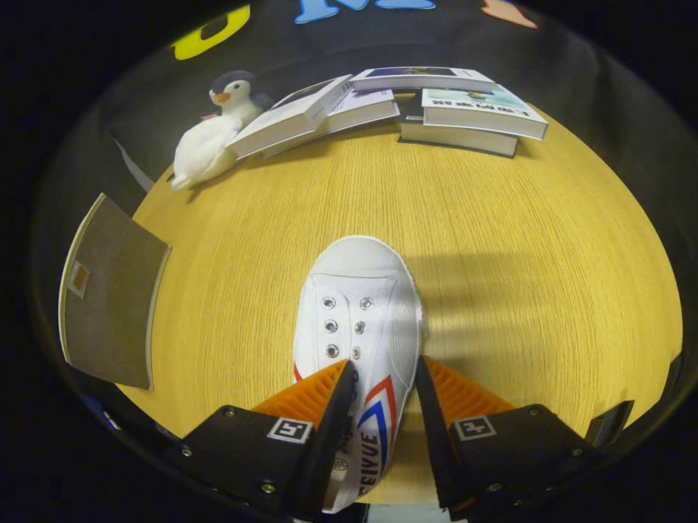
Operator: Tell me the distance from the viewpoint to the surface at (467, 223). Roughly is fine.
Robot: 8 inches
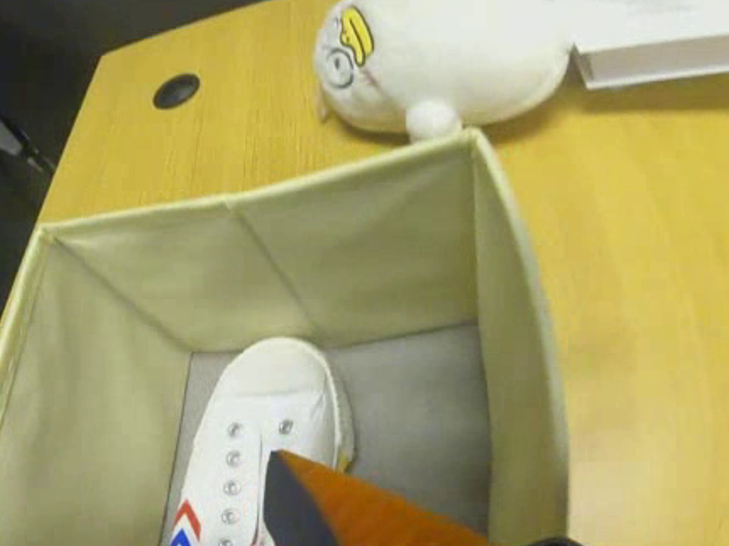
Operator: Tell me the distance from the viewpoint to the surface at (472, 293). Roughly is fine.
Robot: 12 inches
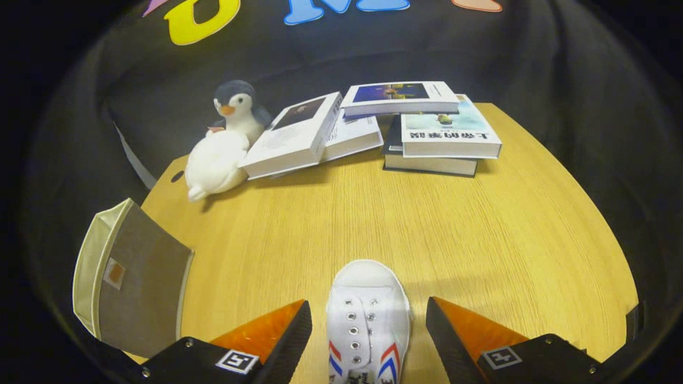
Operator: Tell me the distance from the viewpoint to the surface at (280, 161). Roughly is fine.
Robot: 16 inches
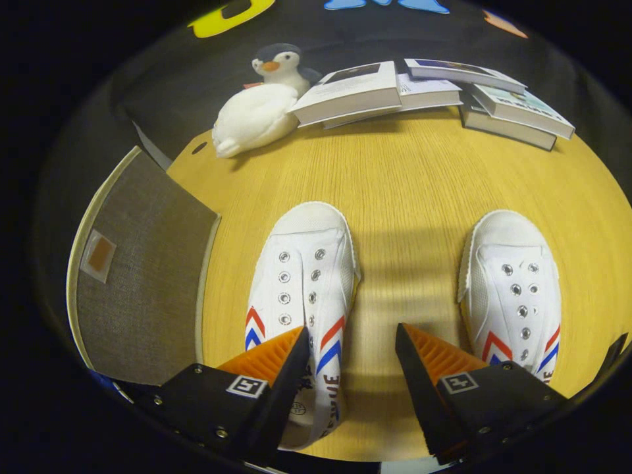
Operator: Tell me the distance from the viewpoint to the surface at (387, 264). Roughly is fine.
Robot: 8 inches
